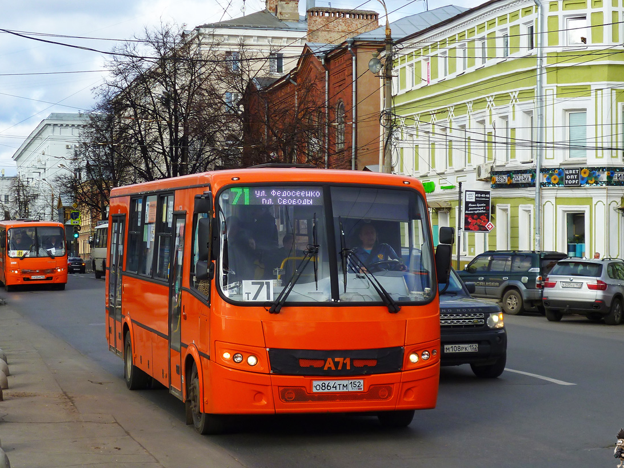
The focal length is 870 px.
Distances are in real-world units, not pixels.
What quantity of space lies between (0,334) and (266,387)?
44.9ft

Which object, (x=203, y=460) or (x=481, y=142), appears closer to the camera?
(x=203, y=460)

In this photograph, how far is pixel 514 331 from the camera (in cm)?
1983

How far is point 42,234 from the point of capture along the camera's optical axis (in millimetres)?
37725

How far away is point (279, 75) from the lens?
77657 millimetres

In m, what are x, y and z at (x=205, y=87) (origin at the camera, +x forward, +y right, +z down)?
(49.52, -6.05, -8.34)

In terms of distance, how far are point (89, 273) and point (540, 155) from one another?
4324cm

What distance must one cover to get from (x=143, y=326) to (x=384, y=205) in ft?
13.0

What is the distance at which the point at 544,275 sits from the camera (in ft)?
84.5

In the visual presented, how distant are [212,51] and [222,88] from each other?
2221 millimetres

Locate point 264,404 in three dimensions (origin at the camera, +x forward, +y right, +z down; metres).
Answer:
(7.62, -0.41, 1.49)

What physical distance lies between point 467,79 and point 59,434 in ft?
116

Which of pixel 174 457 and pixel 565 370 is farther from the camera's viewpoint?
pixel 565 370

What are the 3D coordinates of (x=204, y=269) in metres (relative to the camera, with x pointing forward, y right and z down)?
(7.69, -0.95, 0.31)

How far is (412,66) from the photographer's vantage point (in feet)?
153

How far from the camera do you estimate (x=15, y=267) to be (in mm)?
37181

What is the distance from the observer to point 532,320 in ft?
78.5

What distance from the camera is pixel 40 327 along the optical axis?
2110 centimetres

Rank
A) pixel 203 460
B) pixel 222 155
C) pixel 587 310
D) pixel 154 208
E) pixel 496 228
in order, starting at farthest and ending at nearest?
1. pixel 222 155
2. pixel 496 228
3. pixel 587 310
4. pixel 154 208
5. pixel 203 460

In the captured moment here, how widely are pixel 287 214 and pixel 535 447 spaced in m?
3.06

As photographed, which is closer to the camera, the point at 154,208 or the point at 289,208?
the point at 289,208

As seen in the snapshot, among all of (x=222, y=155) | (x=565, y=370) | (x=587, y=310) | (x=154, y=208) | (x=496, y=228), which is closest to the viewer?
(x=154, y=208)

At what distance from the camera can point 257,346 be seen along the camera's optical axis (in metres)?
7.61
